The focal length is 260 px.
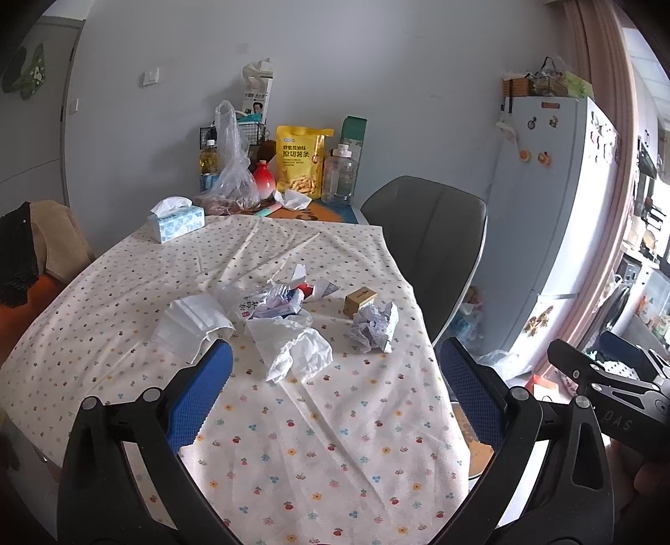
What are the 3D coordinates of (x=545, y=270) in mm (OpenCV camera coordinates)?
(856, 8, 790)

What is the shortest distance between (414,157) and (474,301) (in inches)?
30.58

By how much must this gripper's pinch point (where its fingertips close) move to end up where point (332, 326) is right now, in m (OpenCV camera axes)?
(-0.003, 0.046, 0.225)

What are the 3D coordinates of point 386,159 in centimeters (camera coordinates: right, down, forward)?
(23.3, -49.1, 107.8)

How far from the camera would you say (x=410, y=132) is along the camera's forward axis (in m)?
1.019

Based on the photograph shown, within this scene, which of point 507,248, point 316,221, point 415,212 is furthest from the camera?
point 507,248

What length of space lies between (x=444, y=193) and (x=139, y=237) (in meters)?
0.970

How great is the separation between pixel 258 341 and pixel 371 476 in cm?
19.6

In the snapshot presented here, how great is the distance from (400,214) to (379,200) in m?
0.097

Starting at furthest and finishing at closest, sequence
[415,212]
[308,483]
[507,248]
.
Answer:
[507,248] → [415,212] → [308,483]

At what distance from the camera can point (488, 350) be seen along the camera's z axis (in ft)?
3.556

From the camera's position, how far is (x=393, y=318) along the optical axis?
12.43 inches

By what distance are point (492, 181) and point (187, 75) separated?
5.298 feet

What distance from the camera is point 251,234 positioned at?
60.5 cm

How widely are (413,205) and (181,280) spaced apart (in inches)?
30.27

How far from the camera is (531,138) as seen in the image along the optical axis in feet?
2.556

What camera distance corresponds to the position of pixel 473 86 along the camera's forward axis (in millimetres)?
886

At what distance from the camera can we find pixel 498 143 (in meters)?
1.012

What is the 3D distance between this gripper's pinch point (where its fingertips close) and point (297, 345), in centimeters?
16.1

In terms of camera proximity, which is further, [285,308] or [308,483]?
[285,308]

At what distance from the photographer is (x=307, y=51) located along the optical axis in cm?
81.9

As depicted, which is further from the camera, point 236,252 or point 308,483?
point 236,252

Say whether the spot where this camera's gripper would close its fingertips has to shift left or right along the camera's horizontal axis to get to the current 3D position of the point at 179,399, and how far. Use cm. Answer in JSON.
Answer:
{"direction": "left", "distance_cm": 4.9}

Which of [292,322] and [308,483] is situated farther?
[292,322]

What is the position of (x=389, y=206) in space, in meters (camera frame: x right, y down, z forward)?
(0.197, -0.224, 0.903)

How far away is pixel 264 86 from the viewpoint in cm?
81.4

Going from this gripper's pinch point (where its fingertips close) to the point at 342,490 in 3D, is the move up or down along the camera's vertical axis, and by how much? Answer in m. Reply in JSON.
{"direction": "down", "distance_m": 0.155}
